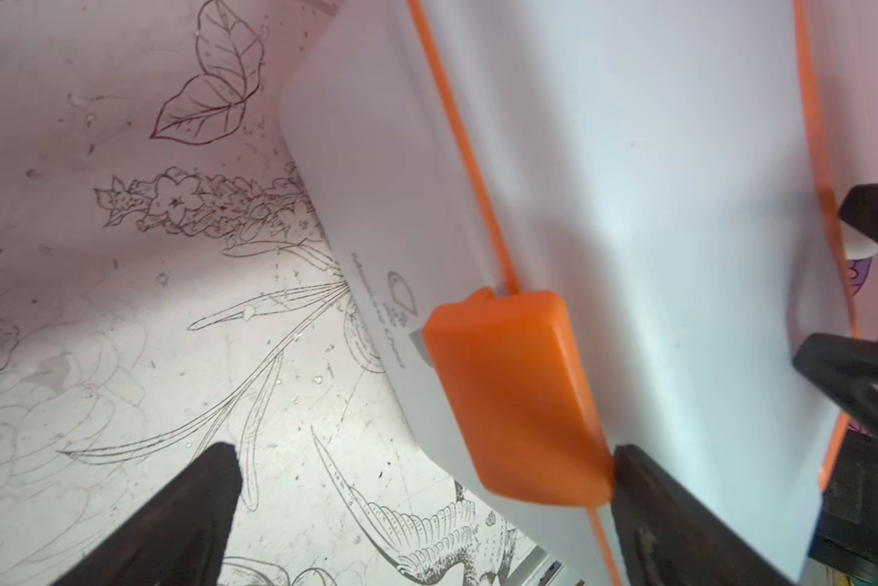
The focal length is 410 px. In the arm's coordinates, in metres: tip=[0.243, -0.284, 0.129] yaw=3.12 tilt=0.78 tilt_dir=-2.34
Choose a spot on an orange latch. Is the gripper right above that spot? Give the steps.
Orange latch: pixel (518, 391)
Where the gripper would land: (285, 368)
Offset right in the image ≈ 0.013 m
Offset up in the image ≈ 0.018 m (measured in the arm's xy plane; from this camera angle, the point appears below the landing spot)
Image right, in the arm's axes = (cos(yaw), sin(yaw)) = (cos(3.12), sin(3.12)) = (-1.000, 0.022)
Image up, in the arm's axes = (-sin(yaw), cos(yaw)) = (-0.022, -1.000)
Move = offset right × image right + offset up × image up = 0.013 × (-1.000, 0.022) + 0.018 × (-0.022, -1.000) = (-0.013, -0.018) m
Target = tip + move = (0.243, -0.284) + (-0.013, -0.018) = (0.230, -0.302) m
Length of the move = √((-0.013)² + (-0.018)²) = 0.022 m
Lined up (within 0.02 m)? 0.022 ≥ 0.02, so no
